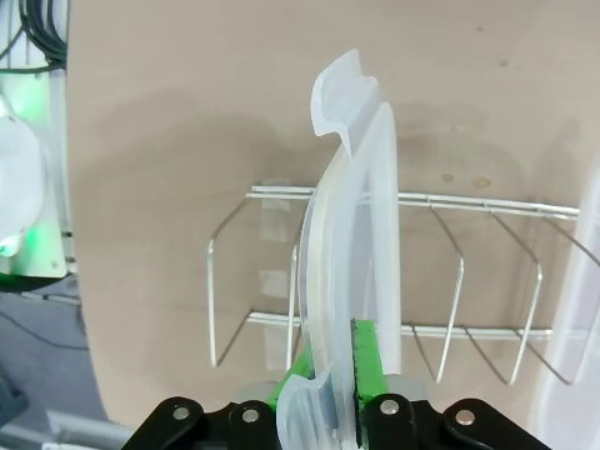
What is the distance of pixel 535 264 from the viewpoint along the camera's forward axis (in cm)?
27.9

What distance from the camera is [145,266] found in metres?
0.313

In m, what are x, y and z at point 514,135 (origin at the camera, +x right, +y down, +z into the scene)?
(0.135, -0.058, 0.263)

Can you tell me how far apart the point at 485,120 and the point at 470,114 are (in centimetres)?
1.1

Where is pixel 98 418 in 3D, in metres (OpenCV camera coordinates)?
(-0.725, 0.665, 1.399)

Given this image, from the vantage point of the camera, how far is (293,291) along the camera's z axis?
0.303 metres

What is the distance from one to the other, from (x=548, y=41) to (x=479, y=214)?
12.4 centimetres

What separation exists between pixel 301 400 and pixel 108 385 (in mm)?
296

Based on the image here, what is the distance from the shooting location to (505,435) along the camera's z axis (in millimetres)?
86

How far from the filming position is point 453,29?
25.2 cm

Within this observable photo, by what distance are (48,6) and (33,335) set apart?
128.9 centimetres

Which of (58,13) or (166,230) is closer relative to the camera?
(166,230)

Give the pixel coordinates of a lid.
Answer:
[360, 191]

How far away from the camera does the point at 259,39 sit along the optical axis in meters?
0.267

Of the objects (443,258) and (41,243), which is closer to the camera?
(443,258)

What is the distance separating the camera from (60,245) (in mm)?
465

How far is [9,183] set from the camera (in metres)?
0.396

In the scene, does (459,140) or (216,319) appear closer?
(459,140)
